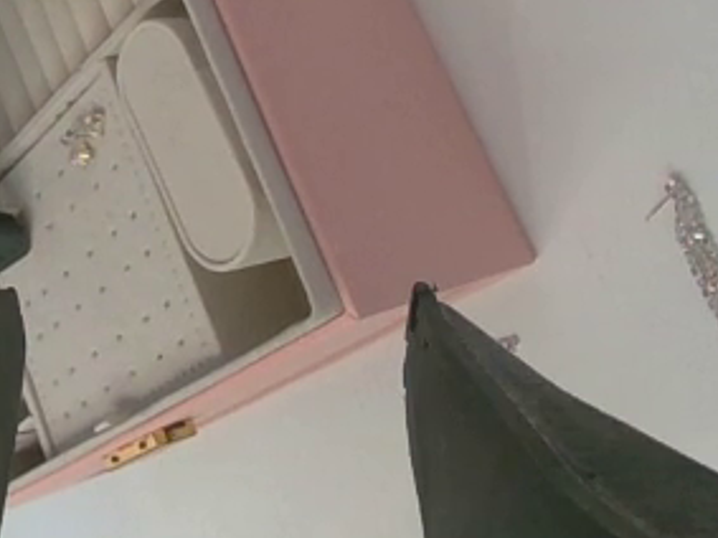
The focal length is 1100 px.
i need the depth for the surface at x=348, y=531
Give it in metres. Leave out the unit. 0.394
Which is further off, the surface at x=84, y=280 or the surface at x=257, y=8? surface at x=84, y=280
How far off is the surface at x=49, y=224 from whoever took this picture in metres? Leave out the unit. 0.353
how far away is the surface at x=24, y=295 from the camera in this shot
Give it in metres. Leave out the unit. 0.369
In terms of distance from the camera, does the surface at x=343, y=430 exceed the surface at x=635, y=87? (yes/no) Yes
